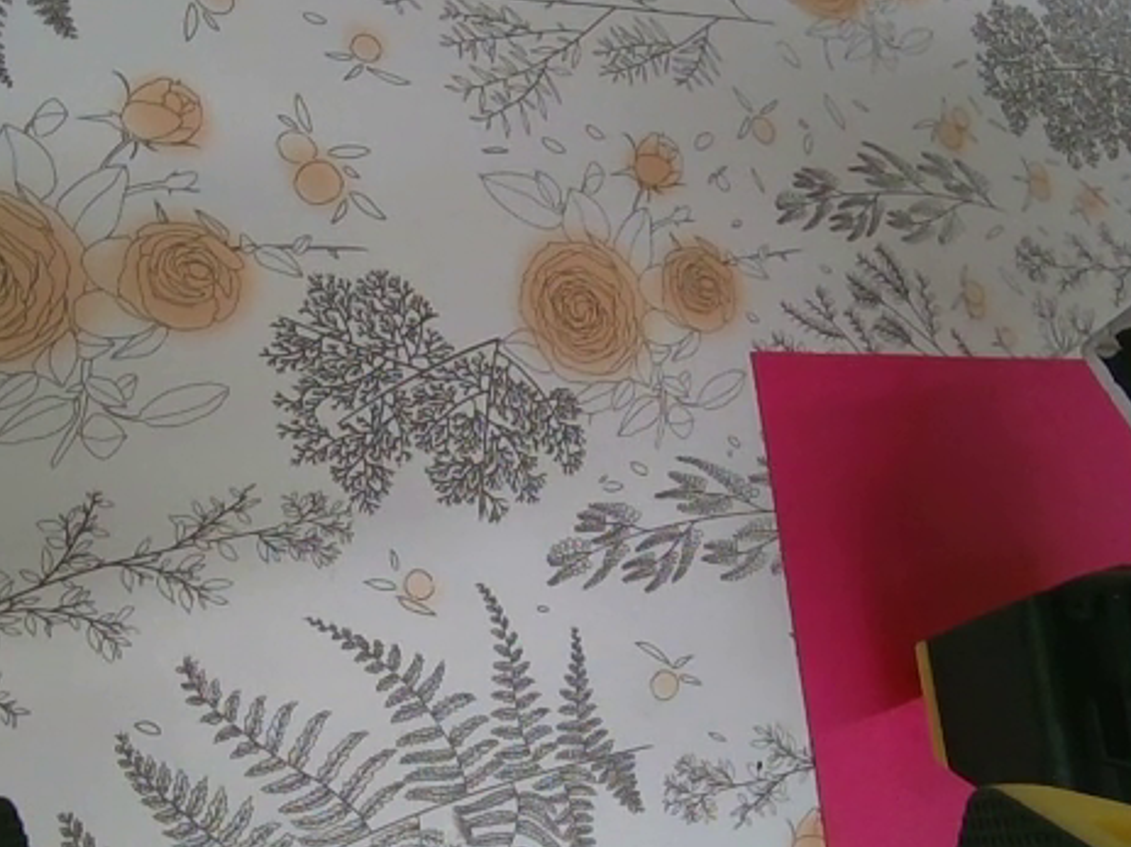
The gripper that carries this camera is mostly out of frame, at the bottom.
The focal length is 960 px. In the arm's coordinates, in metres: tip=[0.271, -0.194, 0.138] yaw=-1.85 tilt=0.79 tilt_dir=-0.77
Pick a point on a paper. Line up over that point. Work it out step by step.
Paper: pixel (944, 489)
Spot straight below the gripper: (240, 767)
Error right in the picture ≈ 0.222 m
Error up in the picture ≈ 0.078 m
Picture right, in the arm's axes = (cos(yaw), sin(yaw)) = (cos(-1.85), sin(-1.85)) = (-0.276, -0.961)
Picture up, in the arm's axes = (-sin(yaw), cos(yaw)) = (0.961, -0.276)
Move = error right × picture right + error up × picture up = 0.222 × (-0.276, -0.961) + 0.078 × (0.961, -0.276) = (0.014, -0.235) m
Target = tip + move = (0.271, -0.194) + (0.014, -0.235) = (0.285, -0.429) m
Length of the move = √(0.014² + (-0.235)²) = 0.235 m
Lined up before the move (within 0.02 m)? 0.235 ≥ 0.02, so no
